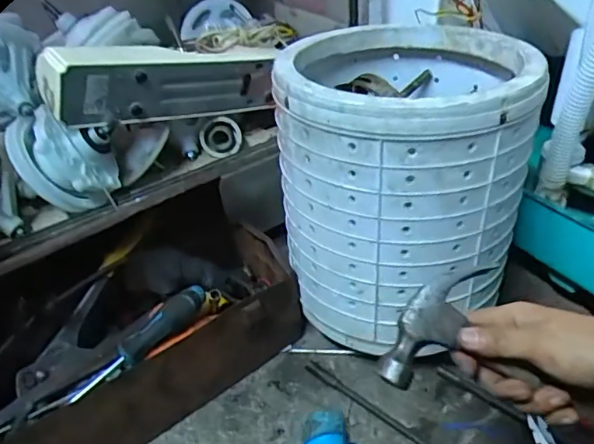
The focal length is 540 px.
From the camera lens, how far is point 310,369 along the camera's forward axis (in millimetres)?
701

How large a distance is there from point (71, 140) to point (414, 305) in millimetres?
475

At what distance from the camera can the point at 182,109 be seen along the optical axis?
74.0 centimetres

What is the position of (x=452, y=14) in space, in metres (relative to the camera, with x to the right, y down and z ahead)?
(0.206, -0.276, 0.722)

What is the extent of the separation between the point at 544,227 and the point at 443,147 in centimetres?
30.3

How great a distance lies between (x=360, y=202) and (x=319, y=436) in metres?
0.269

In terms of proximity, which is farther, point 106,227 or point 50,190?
point 50,190

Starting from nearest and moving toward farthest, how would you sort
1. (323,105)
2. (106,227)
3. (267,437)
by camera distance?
(323,105) < (106,227) < (267,437)

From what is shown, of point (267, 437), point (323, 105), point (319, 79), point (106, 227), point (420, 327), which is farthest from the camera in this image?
point (319, 79)

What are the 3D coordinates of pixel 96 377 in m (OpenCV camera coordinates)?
(-0.215, 0.167, 0.583)

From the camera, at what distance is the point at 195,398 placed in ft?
2.133

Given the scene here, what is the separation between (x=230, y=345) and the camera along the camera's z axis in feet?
2.148

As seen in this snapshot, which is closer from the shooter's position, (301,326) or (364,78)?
(364,78)

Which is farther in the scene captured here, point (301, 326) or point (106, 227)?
point (301, 326)

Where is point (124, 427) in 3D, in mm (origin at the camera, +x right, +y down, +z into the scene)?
(-188, 224, 594)

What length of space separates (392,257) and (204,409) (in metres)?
0.305

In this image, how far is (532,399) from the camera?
1.172 ft

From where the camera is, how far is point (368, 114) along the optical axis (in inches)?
19.03

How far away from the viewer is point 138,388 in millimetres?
586

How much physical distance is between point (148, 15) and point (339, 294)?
88.7 cm

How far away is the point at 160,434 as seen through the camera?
25.20 inches

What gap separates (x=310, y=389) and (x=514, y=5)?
0.561 meters

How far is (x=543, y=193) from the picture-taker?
2.351 ft
